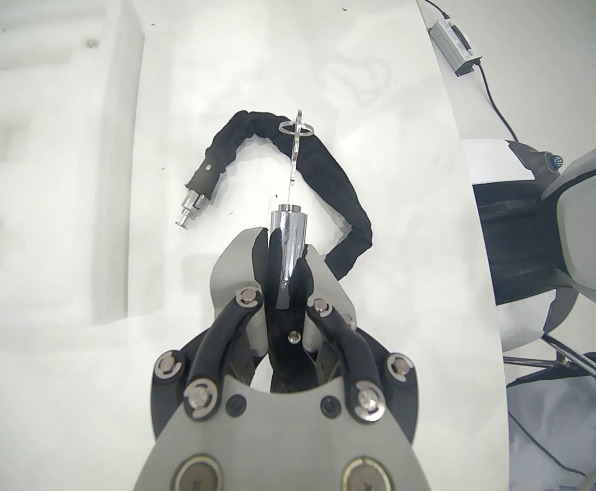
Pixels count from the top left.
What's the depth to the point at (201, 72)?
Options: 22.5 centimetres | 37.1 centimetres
22.5 centimetres
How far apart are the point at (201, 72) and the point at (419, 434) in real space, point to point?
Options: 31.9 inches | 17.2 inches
17.2 inches
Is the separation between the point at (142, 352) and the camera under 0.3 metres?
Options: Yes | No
Yes
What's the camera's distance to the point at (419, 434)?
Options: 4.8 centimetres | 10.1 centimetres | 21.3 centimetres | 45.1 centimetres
21.3 centimetres
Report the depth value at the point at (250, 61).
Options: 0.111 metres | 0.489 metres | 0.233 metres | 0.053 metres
0.233 metres
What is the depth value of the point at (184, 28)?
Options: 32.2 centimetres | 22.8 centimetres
22.8 centimetres
